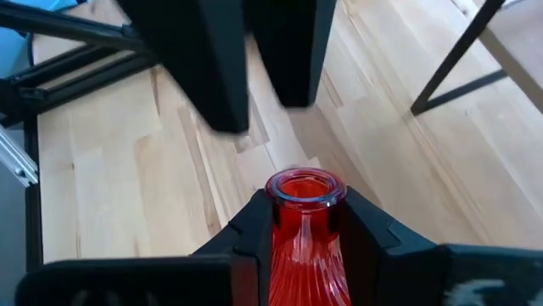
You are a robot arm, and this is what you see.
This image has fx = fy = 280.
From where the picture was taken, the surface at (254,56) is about 38.4 cm away.
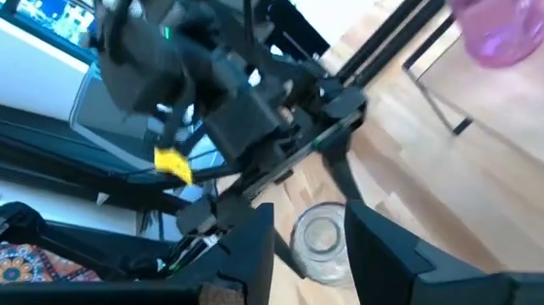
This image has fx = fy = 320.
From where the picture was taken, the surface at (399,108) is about 55.9 cm away.
